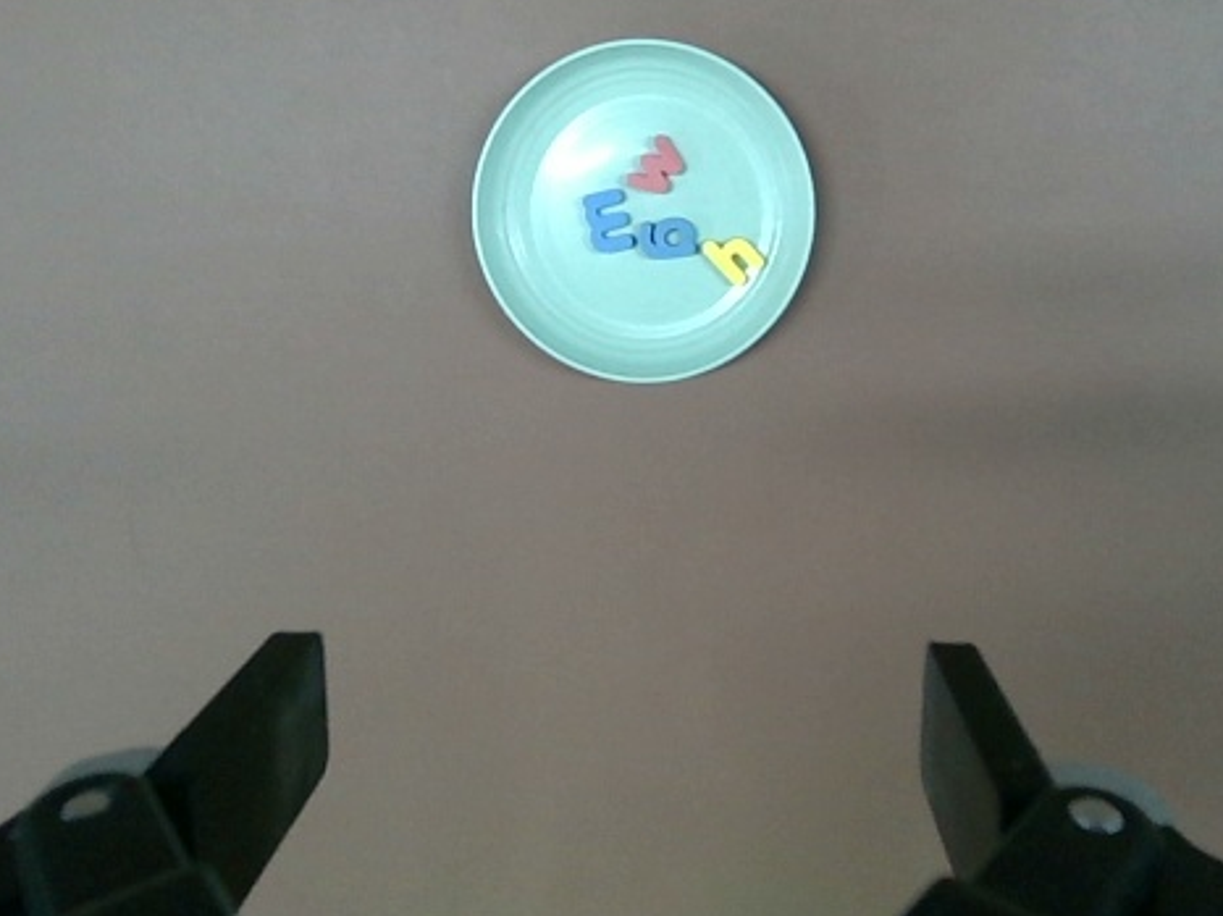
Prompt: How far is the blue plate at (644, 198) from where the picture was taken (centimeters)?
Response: 61.1 cm.

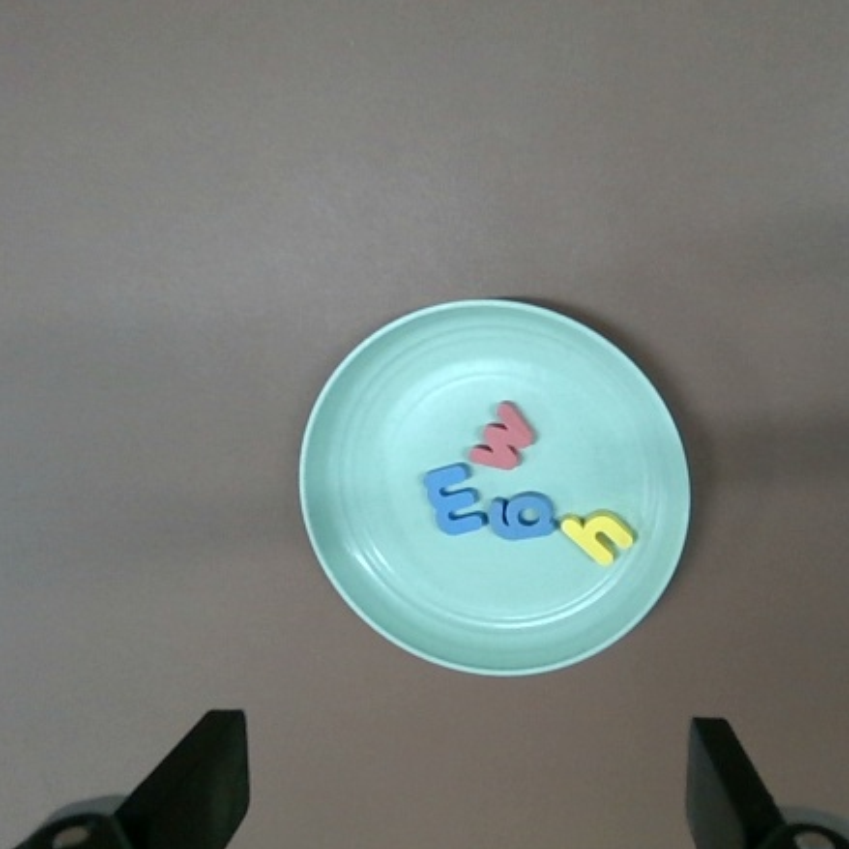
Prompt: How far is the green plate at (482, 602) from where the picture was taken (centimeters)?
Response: 41.8 cm.

